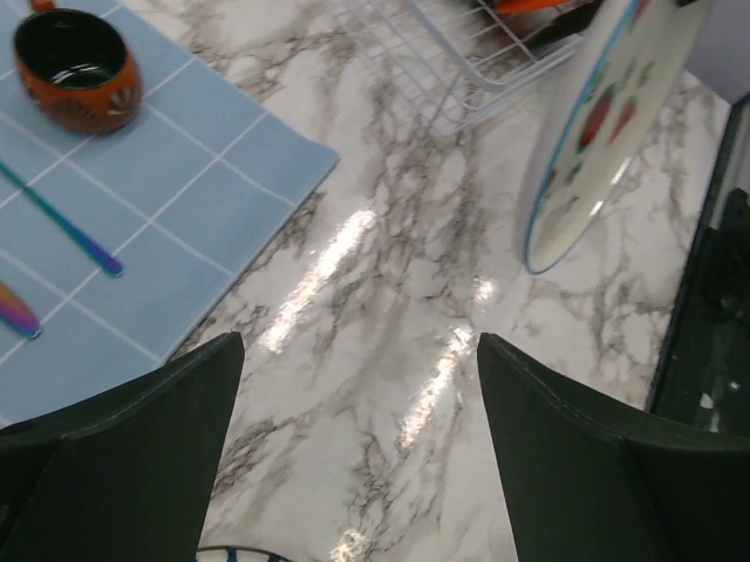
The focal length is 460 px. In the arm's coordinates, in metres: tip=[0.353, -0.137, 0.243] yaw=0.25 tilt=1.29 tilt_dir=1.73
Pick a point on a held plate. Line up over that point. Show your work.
Held plate: pixel (598, 129)
Going straight down, the gripper lands at: (287, 423)
Offset right in the image ~ 0.167 m
Offset up in the image ~ 0.165 m
Image right, in the arm's axes = (cos(yaw), sin(yaw)) = (cos(0.25), sin(0.25)) = (0.969, 0.247)
Image up, in the arm's axes = (-sin(yaw), cos(yaw)) = (-0.247, 0.969)
Move = offset right * image right + offset up * image up = 0.167 * (0.969, 0.247) + 0.165 * (-0.247, 0.969) = (0.121, 0.201) m
Target = tip + move = (0.353, -0.137) + (0.121, 0.201) = (0.474, 0.064) m
Length of the move = sqrt(0.121**2 + 0.201**2) = 0.235 m
Lined up already (within 0.02 m)? 0.235 >= 0.02, so no
